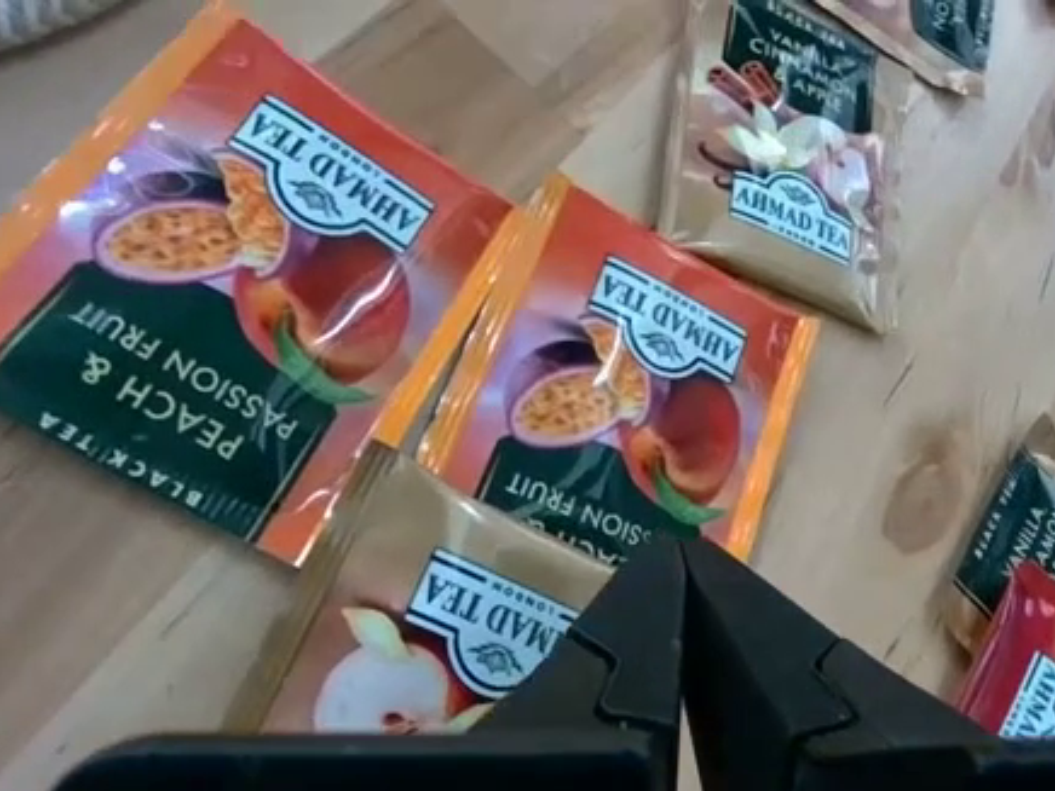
the orange peach-and-passion-fruit tea sachet @ (206,310) est. width = 6.5 cm
